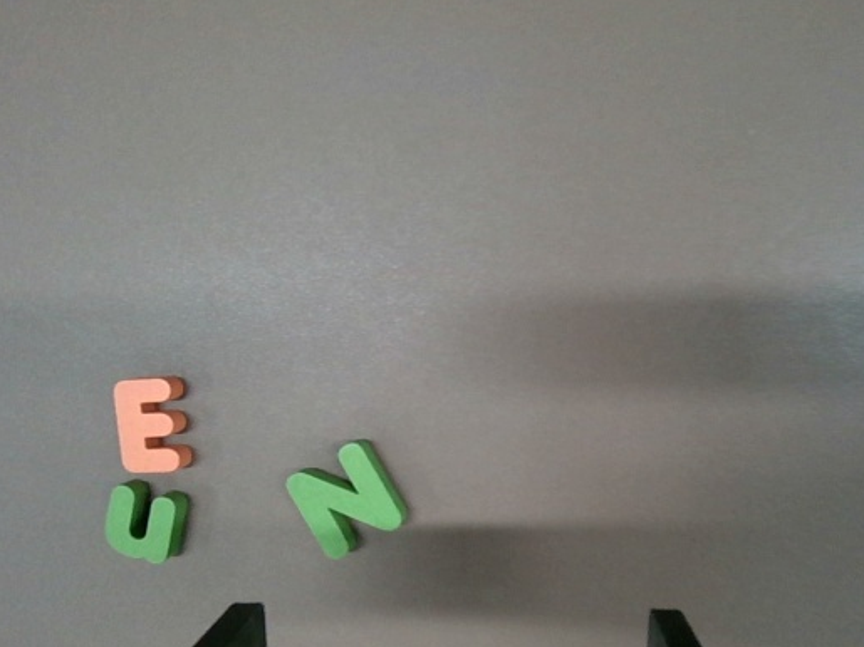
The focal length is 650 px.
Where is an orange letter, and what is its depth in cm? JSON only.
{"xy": [145, 424], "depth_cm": 21.2}
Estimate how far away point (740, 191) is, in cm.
19.7
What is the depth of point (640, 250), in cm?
20.1
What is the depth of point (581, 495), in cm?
21.2
